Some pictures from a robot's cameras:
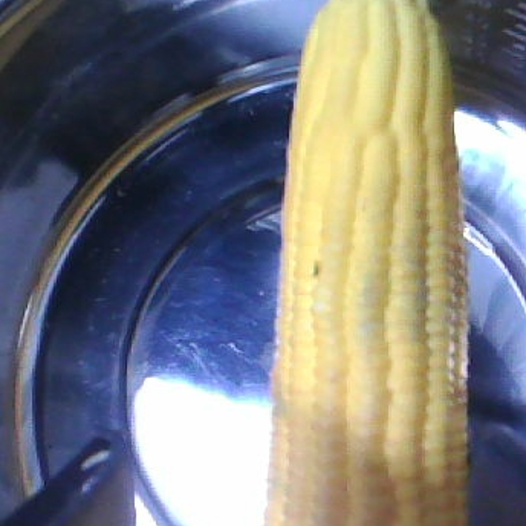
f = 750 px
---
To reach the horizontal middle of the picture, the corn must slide left.
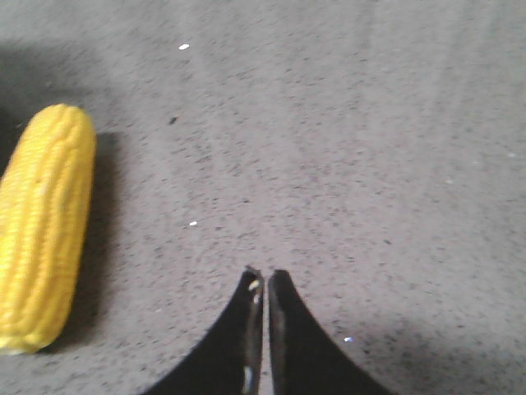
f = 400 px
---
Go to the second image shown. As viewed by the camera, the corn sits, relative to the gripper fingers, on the left.
